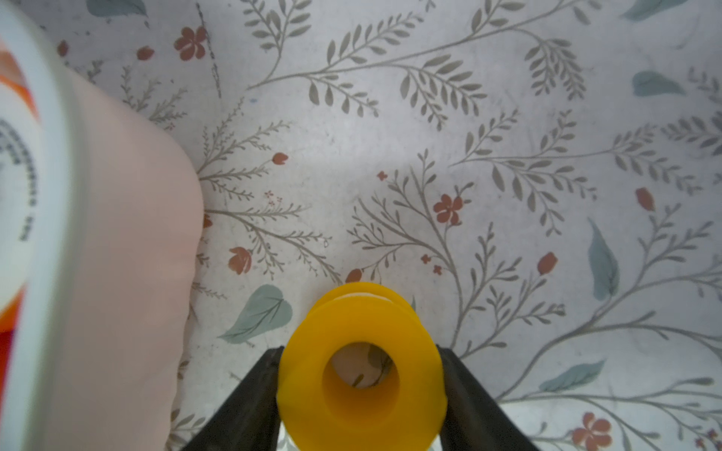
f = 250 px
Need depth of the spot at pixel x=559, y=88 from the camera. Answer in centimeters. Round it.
roughly 12 centimeters

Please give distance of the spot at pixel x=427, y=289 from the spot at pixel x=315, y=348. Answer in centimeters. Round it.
roughly 5 centimeters

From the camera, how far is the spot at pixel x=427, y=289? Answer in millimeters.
roughly 113 millimeters

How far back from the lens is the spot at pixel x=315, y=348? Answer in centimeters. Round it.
roughly 9 centimeters

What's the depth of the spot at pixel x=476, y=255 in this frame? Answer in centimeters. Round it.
roughly 11 centimeters

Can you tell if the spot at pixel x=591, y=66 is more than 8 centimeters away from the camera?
yep

